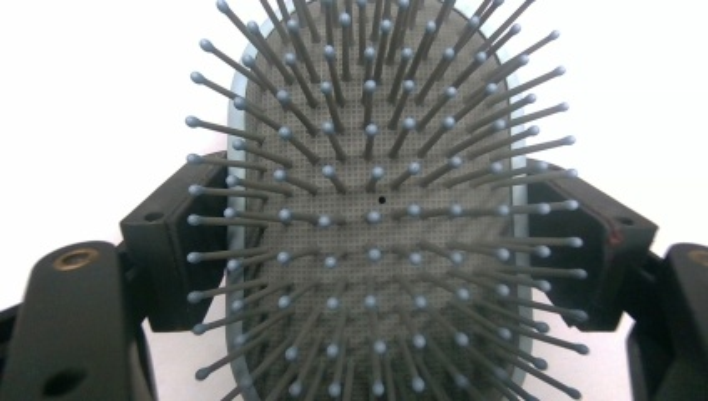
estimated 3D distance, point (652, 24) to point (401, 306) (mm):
199
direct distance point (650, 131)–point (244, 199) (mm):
191
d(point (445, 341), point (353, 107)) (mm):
65
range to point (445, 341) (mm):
92
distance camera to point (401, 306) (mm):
87
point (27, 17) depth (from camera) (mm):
170
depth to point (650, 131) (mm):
173
